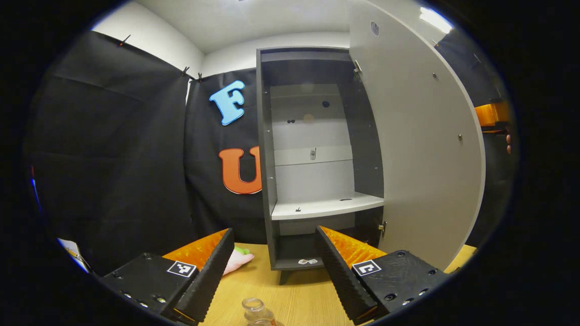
distance camera to the spot at pixel [379, 102] (m)	0.382
closer to viewer the spot at pixel [147, 202] vs the spot at pixel [385, 144]	spot at pixel [385, 144]
farthest of the spot at pixel [228, 207] and the spot at pixel [299, 165]	spot at pixel [228, 207]
